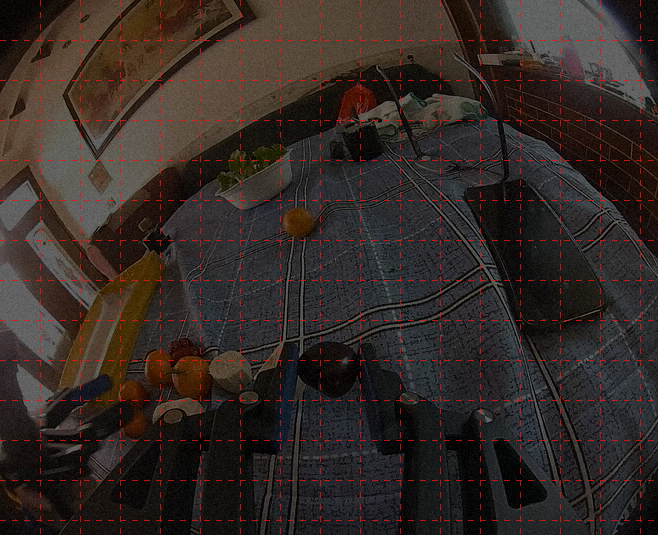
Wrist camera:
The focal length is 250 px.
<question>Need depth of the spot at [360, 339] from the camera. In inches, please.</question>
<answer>6.3</answer>
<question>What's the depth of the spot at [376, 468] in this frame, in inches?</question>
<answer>3.9</answer>
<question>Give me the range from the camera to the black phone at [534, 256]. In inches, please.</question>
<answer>5.2</answer>
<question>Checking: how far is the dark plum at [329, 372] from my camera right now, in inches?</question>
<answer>4.3</answer>
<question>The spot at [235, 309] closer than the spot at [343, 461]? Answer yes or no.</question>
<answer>No</answer>
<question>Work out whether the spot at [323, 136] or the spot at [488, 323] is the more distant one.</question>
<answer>spot at [323, 136]</answer>
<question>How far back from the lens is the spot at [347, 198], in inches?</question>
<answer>11.3</answer>
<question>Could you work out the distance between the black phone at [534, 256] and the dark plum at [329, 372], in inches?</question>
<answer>6.3</answer>
